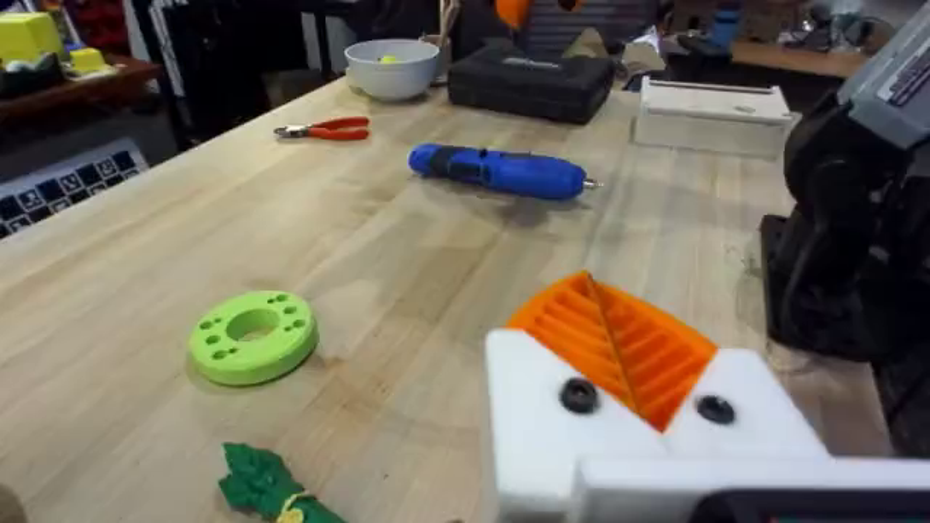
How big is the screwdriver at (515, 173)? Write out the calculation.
Physical size ~ 22.7 cm
Edges: (408, 158), (600, 185)
Apparent size = sqrt((600 - 408)**2 + (185 - 158)**2) = 194 px
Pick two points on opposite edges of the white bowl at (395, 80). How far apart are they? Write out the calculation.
Physical size ~ 13.8 cm
Edges: (348, 69), (435, 69)
Apparent size = 435 - 348 = 87 px
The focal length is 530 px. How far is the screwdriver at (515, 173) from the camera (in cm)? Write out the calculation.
Distance from the camera = focal length * physical size / apparent size = 530 * 22.7 / 194 = 62.0 cm
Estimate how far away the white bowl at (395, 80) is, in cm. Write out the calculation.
Distance from the camera = focal length * physical size / apparent size = 530 * 13.8 / 87 = 84.1 cm
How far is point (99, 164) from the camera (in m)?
1.478
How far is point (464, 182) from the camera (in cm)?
63.1
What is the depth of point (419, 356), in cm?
39.9
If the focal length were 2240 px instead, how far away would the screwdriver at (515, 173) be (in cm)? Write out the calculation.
Distance from the camera = focal length * physical size / apparent size = 2240 * 22.7 / 194 = 262.1 cm
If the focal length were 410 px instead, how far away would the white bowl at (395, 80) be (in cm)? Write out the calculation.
Distance from the camera = focal length * physical size / apparent size = 410 * 13.8 / 87 = 65.0 cm
